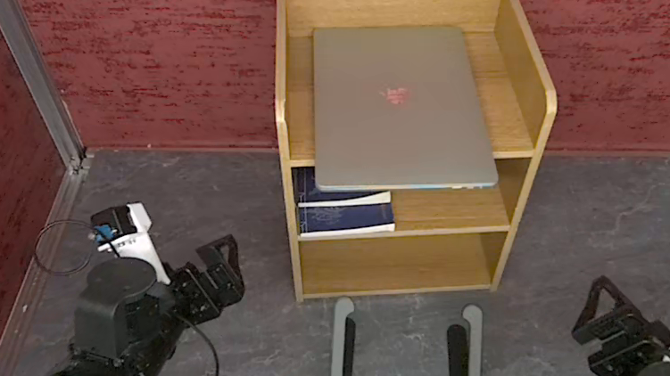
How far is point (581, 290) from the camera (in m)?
1.049
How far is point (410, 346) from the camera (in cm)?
98.1
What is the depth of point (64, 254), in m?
1.093
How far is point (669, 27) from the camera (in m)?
1.057
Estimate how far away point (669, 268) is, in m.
1.076
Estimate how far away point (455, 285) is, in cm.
102.3
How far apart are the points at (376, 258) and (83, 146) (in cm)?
63.5
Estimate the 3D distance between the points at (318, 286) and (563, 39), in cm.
57.4
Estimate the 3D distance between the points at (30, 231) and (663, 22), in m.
1.131
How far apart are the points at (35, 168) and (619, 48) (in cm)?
103.4
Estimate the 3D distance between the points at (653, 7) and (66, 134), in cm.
104.7
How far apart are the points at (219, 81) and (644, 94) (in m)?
0.763
